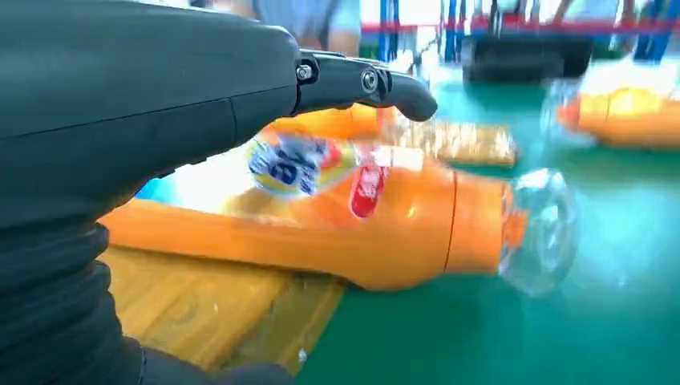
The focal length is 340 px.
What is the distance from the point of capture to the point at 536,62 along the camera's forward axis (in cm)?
66.2

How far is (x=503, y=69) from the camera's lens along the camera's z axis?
669mm

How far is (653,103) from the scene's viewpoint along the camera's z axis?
1.126ft

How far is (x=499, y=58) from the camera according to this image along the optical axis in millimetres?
669

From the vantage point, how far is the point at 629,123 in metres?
0.35
